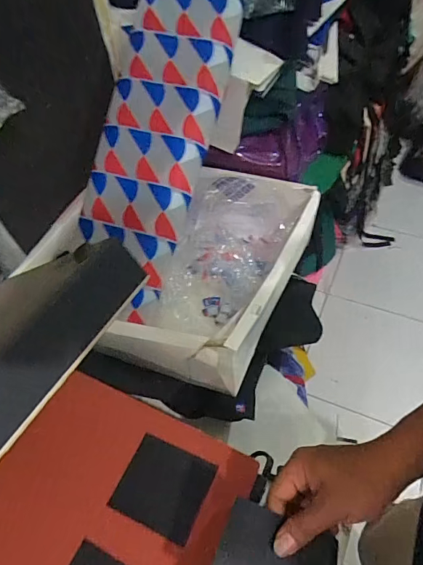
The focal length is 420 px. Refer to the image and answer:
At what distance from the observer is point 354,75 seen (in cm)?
109.1

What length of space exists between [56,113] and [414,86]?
170.1 centimetres

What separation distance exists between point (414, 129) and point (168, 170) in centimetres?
175.9

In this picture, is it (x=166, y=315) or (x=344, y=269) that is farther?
(x=344, y=269)

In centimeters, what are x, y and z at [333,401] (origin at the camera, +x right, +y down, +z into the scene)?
(37.6, 36.9, 128.7)

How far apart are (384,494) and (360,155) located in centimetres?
126.1

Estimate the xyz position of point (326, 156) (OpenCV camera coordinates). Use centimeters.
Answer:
(27.0, -29.4, 97.6)

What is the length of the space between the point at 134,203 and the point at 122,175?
2.26 inches

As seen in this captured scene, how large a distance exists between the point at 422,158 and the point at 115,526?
1.820m

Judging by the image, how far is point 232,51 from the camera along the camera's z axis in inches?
27.04

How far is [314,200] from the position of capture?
0.763 m

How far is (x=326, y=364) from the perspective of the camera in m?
1.345

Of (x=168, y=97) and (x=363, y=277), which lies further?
(x=363, y=277)

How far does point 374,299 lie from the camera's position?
1531 mm

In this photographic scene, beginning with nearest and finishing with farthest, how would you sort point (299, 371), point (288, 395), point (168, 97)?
point (168, 97)
point (288, 395)
point (299, 371)

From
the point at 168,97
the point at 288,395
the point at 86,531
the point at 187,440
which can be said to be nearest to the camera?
the point at 86,531

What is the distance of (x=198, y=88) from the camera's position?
669 millimetres

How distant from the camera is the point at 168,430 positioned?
515mm

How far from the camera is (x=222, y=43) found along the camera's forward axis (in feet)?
2.216

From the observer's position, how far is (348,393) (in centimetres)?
129.9

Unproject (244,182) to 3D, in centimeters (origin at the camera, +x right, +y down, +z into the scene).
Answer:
(6.5, -19.8, 82.4)

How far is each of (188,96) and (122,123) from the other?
0.387ft

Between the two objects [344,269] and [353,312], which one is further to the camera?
[344,269]
